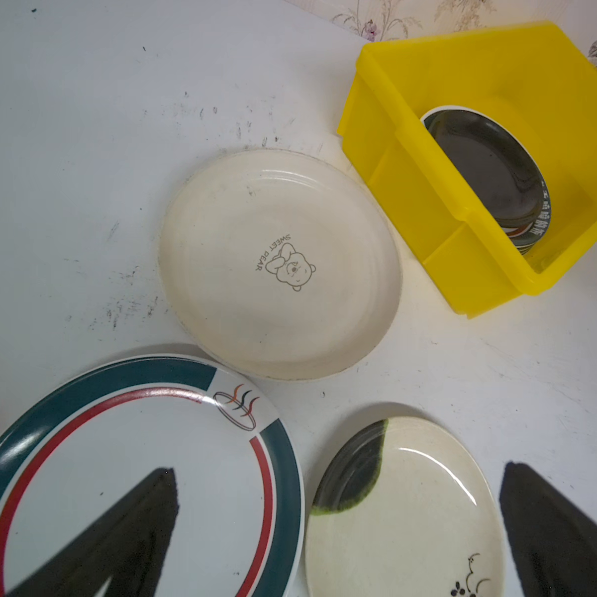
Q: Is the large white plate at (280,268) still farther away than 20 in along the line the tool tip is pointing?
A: No
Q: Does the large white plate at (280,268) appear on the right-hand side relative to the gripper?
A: No
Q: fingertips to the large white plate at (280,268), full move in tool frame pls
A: 2.0 in left, then 1.0 in down, then 8.3 in forward
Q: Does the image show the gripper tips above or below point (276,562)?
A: Above
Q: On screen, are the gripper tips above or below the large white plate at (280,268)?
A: Below
